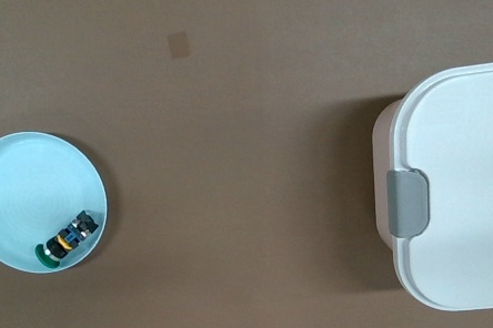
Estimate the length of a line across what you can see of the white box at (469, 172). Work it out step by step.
True span ≈ 23.6 cm
Opposite edges: (469, 67), (469, 309)
Apparent span = 309 - 67 = 242 px
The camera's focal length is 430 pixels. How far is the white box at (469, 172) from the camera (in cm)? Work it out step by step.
Depth = focal length * true span / apparent span = 430 * 23.6 / 242 = 41.9 cm
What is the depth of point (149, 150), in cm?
55.5
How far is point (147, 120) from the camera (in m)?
0.548
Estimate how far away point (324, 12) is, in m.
0.521
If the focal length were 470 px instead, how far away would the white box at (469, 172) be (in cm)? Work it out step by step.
Depth = focal length * true span / apparent span = 470 * 23.6 / 242 = 45.8 cm
